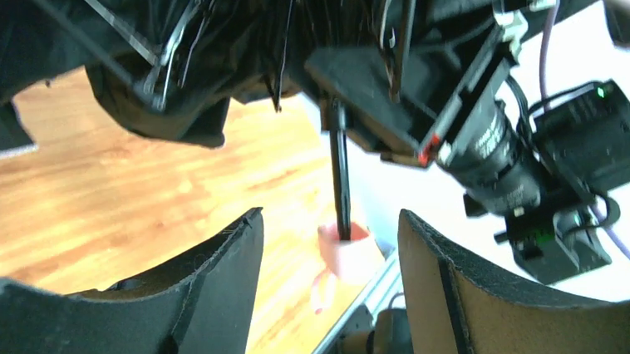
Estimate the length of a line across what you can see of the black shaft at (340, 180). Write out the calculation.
Physical size ≈ 8.2 cm
Endpoints: (336, 100), (343, 240)
Apparent size = √((343 - 336)² + (240 - 100)²) = 140 px
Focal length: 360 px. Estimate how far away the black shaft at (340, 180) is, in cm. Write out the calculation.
Distance = focal length × physical size / apparent size = 360 × 8.2 / 140 = 21.1 cm
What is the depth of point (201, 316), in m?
0.077
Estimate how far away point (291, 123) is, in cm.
72.4
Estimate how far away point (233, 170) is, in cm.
55.6
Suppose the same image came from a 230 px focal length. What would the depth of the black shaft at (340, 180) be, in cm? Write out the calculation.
Distance = focal length × physical size / apparent size = 230 × 8.2 / 140 = 13.5 cm
